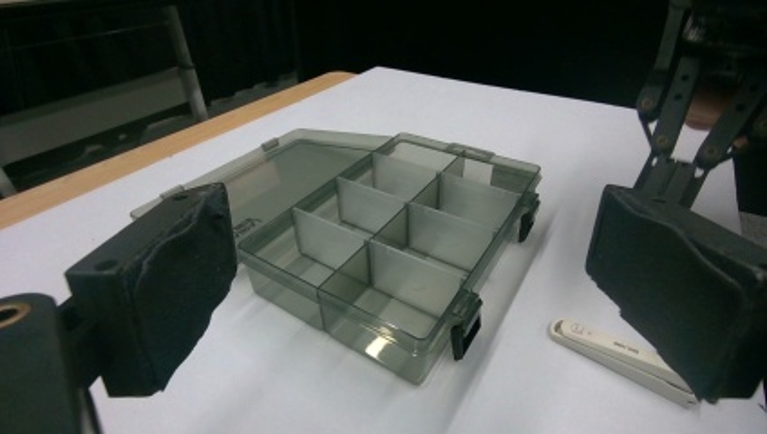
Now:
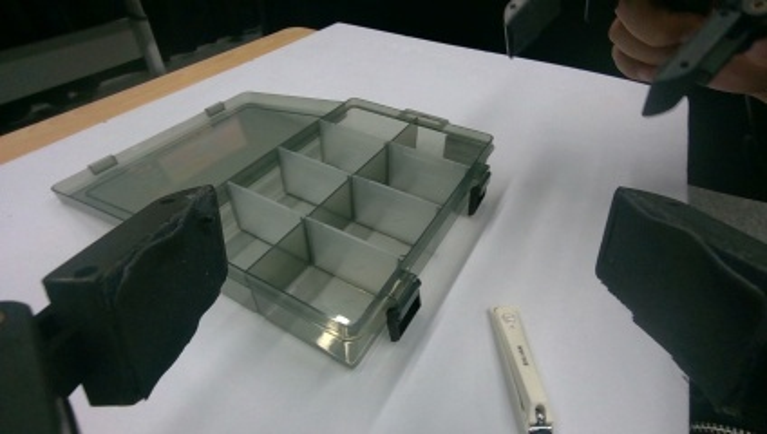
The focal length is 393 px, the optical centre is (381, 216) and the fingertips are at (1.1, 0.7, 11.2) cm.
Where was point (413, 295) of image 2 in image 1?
[476, 314]
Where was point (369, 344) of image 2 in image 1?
[433, 363]
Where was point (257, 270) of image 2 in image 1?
[328, 287]
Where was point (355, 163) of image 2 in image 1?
[408, 192]
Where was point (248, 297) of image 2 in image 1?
[315, 313]
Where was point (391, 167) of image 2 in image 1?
[442, 196]
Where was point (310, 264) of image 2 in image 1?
[369, 287]
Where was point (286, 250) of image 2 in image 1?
[346, 273]
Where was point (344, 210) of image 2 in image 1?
[399, 236]
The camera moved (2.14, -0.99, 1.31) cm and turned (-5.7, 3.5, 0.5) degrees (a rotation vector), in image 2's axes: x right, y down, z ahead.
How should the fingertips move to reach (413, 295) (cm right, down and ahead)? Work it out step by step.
Match in image 1: (476, 314)
Lens distortion: small
Without the rotation = (476, 314) rotated by (5.7, -3.5, -0.5) degrees = (450, 272)
Disparity in x = 450 − 413 = 37 px
Pixels from centre = 450 − 381 = 69 px
Depth = (focal length × move right − pixels from centre × move ahead) / disparity = (393 × 2.14 − 69 × 1.31) / 37 = (841.02 − 90.39) / 37 = 750.63 / 37 = 20.3 cm
Right of the camera = (x − centre x) × depth / focal length = (413 − 381) × 20.3 / 393 = 1.7 cm
Down from the camera = (y − centre y) × depth / focal length = (295 − 216) × 20.3 / 393 = 4.1 cm
From the fingertips = (right, down, depth) − fingertips = (1.7, 4.1, 20.3) − (1.1, 0.7, 11.2) = (0.6, 3.4, 9.1) cm
Is that point where the fingertips would close? no
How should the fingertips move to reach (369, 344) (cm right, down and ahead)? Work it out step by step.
Match in image 1: (433, 363)
Lens distortion: small
Without the rotation = (433, 363) rotated by (5.7, -3.5, -0.5) degrees = (409, 319)
Disparity in x = 409 − 369 = 40 px
Pixels from centre = 409 − 381 = 28 px
Depth = (focal length × move right − pixels from centre × move ahead) / disparity = (393 × 2.14 − 28 × 1.31) / 40 = (841.02 − 36.68) / 40 = 804.34 / 40 = 20.1 cm
Right of the camera = (x − centre x) × depth / focal length = (369 − 381) × 20.1 / 393 = -0.6 cm
Down from the camera = (y − centre y) × depth / focal length = (344 − 216) × 20.1 / 393 = 6.5 cm
From the fingertips = (right, down, depth) − fingertips = (-0.6, 6.5, 20.1) − (1.1, 0.7, 11.2) = (-1.7, 5.8, 8.9) cm
Is that point where the fingertips would close? no
